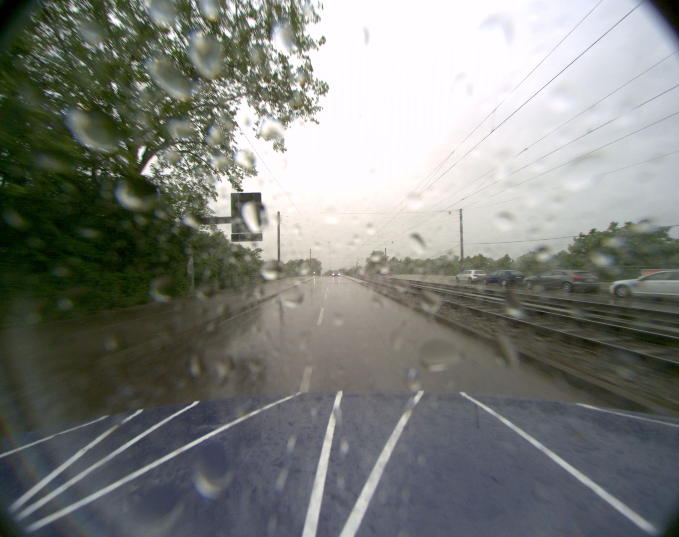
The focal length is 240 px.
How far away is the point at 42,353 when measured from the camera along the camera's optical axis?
477cm

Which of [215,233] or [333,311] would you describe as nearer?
[333,311]

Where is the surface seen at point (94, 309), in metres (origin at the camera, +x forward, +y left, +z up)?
(8.09, 8.25, -1.37)

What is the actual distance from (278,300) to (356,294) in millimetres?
4787

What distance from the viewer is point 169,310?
9727 millimetres

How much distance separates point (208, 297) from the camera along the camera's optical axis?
45.6 ft

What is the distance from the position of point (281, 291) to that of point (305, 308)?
821cm

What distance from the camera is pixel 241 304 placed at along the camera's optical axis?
37.8 feet

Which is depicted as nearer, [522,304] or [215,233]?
[522,304]

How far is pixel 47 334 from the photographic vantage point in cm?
607

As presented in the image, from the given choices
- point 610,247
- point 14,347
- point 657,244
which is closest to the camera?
point 14,347

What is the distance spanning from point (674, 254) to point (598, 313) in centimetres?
2337

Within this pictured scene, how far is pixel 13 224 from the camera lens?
5995 millimetres

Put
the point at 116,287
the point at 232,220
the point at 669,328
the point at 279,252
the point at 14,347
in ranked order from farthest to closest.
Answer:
1. the point at 279,252
2. the point at 232,220
3. the point at 116,287
4. the point at 669,328
5. the point at 14,347

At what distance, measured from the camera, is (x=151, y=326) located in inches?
274

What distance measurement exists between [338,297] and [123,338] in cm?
948

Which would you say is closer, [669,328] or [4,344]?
[4,344]

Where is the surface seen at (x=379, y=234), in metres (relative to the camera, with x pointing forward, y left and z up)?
(40.27, -6.63, 5.62)

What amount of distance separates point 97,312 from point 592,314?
15.4m

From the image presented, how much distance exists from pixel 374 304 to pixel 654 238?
1056 inches

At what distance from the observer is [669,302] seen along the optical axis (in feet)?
38.1

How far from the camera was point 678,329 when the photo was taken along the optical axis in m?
5.74

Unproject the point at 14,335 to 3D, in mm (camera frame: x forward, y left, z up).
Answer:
(5987, 8108, -1671)
